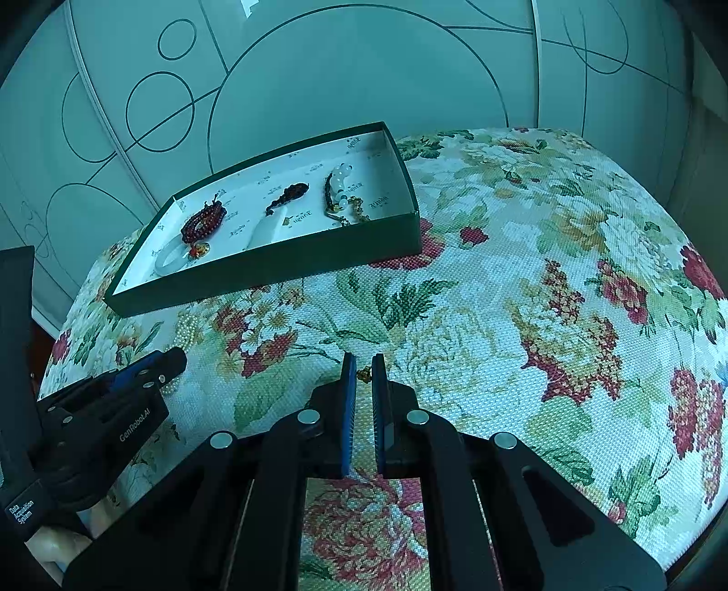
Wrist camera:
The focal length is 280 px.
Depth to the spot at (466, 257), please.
18.2cm

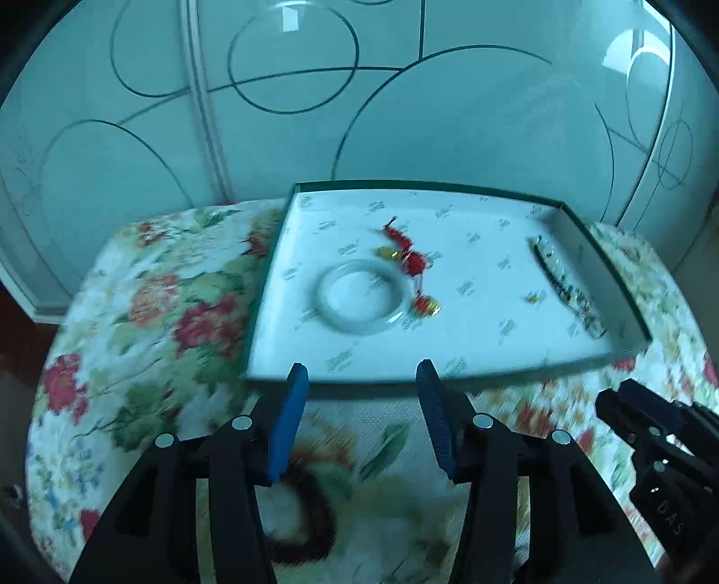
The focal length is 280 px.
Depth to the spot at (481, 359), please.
18.1cm

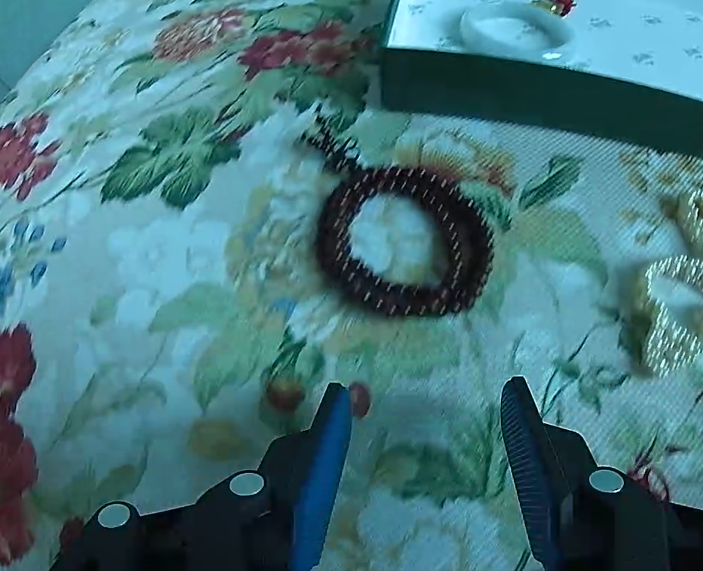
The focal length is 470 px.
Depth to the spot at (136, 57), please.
26.5cm

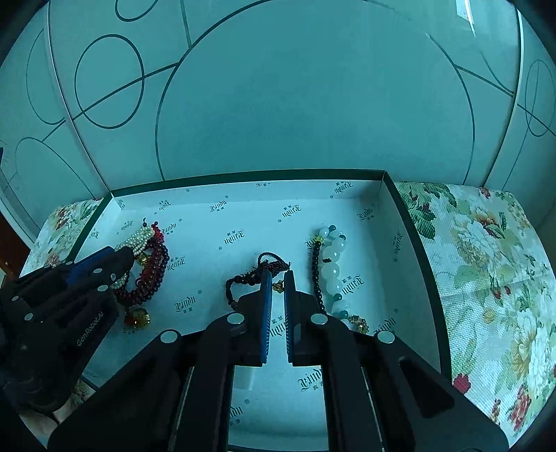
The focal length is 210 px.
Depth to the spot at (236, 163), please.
27.8cm

